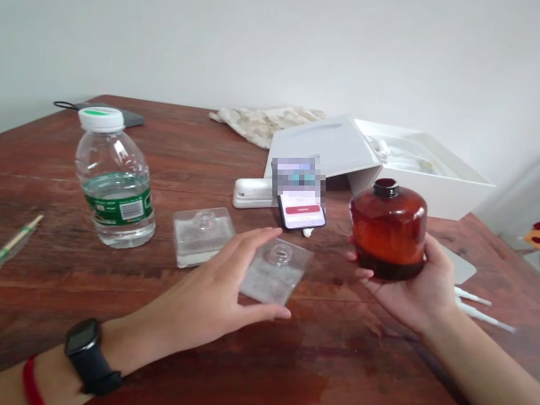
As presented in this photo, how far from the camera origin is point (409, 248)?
0.283 m

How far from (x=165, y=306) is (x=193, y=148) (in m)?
0.487

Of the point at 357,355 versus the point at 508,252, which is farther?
the point at 508,252

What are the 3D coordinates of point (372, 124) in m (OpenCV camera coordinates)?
(0.266, -0.268, 0.680)

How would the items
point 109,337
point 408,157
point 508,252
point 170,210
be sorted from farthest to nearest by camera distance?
point 408,157 > point 508,252 > point 170,210 > point 109,337

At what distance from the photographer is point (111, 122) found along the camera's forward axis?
0.812 ft

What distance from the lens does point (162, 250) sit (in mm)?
381

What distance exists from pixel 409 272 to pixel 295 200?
20.1 centimetres

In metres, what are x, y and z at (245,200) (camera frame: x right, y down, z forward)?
(-0.038, -0.006, 0.453)

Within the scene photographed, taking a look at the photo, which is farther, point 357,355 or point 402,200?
point 357,355

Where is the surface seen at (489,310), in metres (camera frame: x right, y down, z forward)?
(0.292, 0.189, 0.373)

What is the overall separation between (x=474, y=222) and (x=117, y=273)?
2.037 ft

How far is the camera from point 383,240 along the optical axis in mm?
279

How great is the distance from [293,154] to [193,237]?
1.007ft

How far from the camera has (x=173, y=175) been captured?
0.531 metres

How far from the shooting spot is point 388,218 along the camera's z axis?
259 millimetres

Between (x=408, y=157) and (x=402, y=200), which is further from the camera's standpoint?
(x=408, y=157)

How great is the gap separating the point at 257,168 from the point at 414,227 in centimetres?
40.4

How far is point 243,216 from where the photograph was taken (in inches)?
18.05

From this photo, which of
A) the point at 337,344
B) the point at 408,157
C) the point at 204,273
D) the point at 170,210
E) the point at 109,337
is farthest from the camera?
the point at 408,157

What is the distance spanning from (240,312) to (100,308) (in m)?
0.144

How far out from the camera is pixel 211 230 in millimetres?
365

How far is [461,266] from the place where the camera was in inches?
15.85
